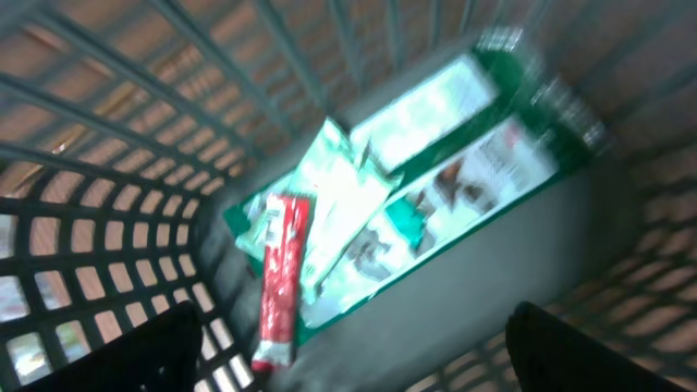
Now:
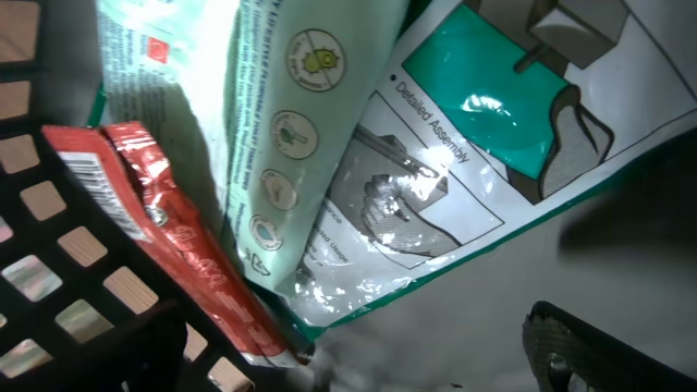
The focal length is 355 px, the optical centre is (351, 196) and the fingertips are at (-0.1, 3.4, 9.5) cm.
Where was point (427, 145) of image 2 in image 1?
[386, 235]
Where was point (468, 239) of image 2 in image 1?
[393, 271]
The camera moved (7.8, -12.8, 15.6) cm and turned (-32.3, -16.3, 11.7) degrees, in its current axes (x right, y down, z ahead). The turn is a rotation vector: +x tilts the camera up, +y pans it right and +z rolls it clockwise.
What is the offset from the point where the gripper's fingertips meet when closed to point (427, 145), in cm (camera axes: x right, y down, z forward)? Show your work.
Match in image 1: (386, 235)
Lens distortion: small
With the camera's turn undone = (386, 235) rotated by (32.3, 16.3, -11.7) degrees = (492, -5)
Parallax in y = -5 - 145 = -150 px
Pixels from centre = -5 - 196 = -201 px
Depth = (focal length × move down - pixels from centre × move ahead) / parallax = (355 × (-12.8) - (-201) × 15.6) / (-150) = (-4544 - (-3135.6)) / (-150) = -1408.4 / (-150) = 9.4 cm
Right of the camera = (x - centre x) × depth / focal length = (427 - 351) × 9.4 / 355 = 2.0 cm
Down from the camera = (y - centre y) × depth / focal length = (145 - 196) × 9.4 / 355 = -1.4 cm
Offset = (right, down, depth) - fingertips = (2.0, -1.4, 9.4) - (-0.1, 3.4, 9.5) = (2.1, -4.8, -0.1) cm
Between the fingers? no
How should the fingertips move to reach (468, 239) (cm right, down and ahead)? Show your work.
Match in image 1: (393, 271)
Lens distortion: small
With the camera's turn undone = (393, 271) rotated by (32.3, 16.3, -11.7) degrees = (504, 38)
Parallax in y = 38 - 239 = -201 px
Pixels from centre = 38 - 196 = -158 px
Depth = (focal length × move down - pixels from centre × move ahead) / parallax = (355 × (-12.8) - (-158) × 15.6) / (-201) = (-4544 - (-2464.8)) / (-201) = -2079.2 / (-201) = 10.3 cm
Right of the camera = (x - centre x) × depth / focal length = (468 - 351) × 10.3 / 355 = 3.4 cm
Down from the camera = (y - centre y) × depth / focal length = (239 - 196) × 10.3 / 355 = 1.2 cm
Offset = (right, down, depth) - fingertips = (3.4, 1.2, 10.3) - (-0.1, 3.4, 9.5) = (3.5, -2.2, 0.8) cm
Between the fingers? no
